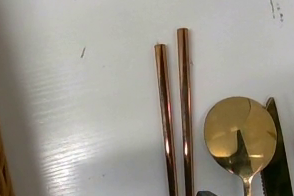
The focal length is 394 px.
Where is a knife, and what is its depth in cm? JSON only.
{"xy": [279, 183], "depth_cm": 22.8}
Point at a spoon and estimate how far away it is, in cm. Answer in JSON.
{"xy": [239, 137], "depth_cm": 22.7}
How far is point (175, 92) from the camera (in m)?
0.238
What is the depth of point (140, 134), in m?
0.241
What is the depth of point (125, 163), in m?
0.243
